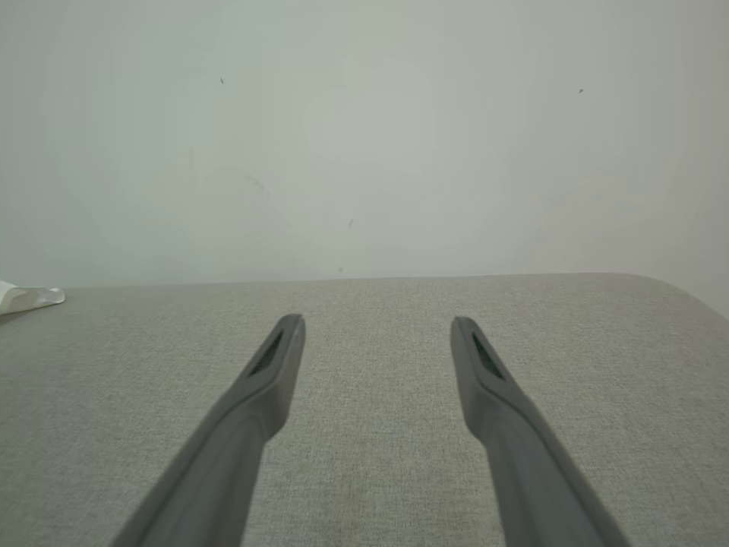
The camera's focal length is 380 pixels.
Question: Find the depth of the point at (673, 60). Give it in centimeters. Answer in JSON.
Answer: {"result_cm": 50.6}

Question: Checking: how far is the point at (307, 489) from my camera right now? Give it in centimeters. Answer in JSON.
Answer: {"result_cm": 19.7}

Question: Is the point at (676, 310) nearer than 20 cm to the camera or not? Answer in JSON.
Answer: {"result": false}

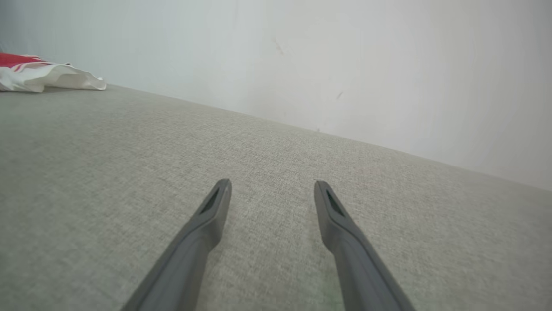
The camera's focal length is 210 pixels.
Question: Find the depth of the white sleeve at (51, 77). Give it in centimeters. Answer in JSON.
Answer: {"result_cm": 24.2}

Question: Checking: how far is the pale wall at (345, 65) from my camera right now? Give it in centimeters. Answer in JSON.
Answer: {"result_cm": 42.6}

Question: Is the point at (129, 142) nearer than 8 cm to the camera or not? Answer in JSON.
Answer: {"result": false}

